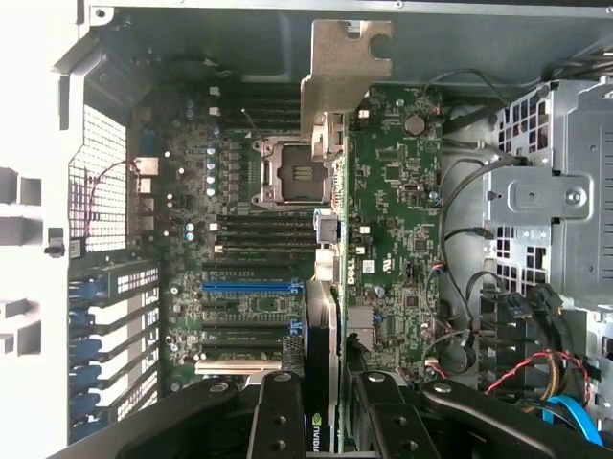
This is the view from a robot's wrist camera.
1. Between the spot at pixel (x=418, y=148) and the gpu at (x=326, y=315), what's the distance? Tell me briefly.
It's about 29.7 centimeters.
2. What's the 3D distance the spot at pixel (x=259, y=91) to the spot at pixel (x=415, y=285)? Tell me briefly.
Around 25.5 centimeters, point to point.
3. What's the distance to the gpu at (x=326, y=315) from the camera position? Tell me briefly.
13.6 centimeters, roughly.
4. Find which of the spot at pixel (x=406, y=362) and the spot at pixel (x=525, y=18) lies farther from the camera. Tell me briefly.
The spot at pixel (x=406, y=362) is further away.
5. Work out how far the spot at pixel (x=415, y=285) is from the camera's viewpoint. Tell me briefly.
Maybe 38.8 centimeters.
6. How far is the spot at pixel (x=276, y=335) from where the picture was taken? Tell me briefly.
Approximately 38.5 centimeters.
